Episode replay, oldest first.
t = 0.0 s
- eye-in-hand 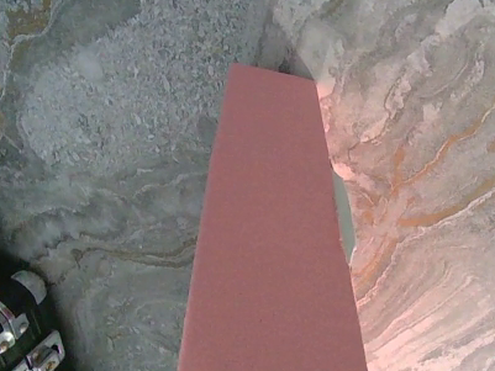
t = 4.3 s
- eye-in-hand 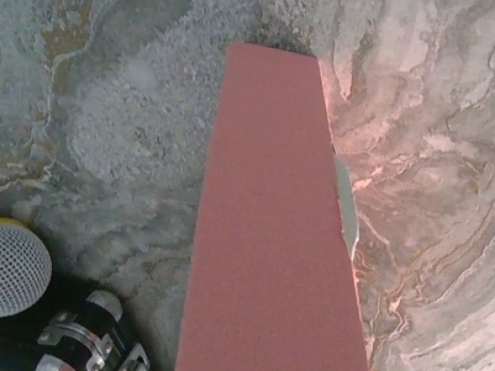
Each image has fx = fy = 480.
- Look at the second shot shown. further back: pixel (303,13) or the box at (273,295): pixel (303,13)
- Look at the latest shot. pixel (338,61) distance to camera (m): 0.148
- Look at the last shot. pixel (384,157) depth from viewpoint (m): 0.162
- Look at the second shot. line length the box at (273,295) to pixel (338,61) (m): 0.092
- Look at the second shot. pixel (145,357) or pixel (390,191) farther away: pixel (145,357)
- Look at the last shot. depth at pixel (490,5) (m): 0.123
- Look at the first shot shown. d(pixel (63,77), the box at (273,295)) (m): 0.159
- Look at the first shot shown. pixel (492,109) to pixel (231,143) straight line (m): 0.077
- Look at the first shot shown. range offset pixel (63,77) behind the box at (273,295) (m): 0.123
